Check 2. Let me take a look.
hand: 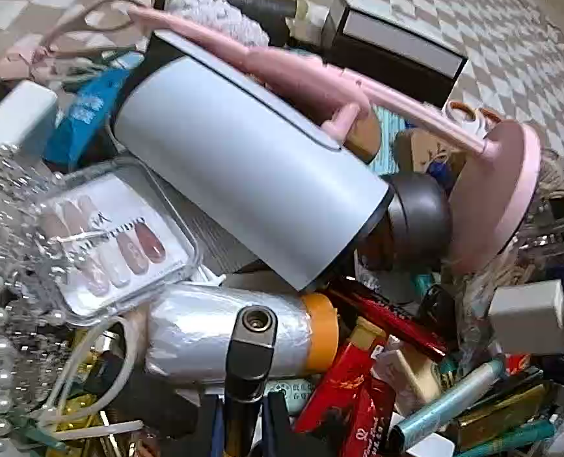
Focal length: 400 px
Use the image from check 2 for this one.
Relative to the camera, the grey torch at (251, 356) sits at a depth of 8.9 cm.
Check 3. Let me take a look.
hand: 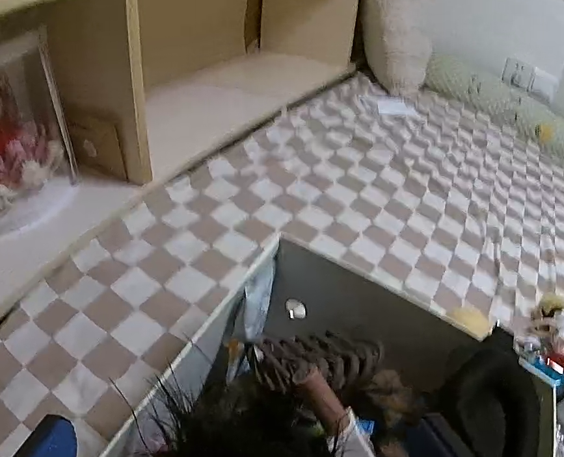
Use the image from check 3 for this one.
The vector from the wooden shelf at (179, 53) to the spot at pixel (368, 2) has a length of 45.8 cm.
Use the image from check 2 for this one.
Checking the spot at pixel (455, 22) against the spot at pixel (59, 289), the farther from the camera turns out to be the spot at pixel (455, 22).
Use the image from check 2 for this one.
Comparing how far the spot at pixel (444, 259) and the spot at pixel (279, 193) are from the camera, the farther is the spot at pixel (444, 259).
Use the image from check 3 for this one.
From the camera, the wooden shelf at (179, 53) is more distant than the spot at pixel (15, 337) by 46.0 cm.
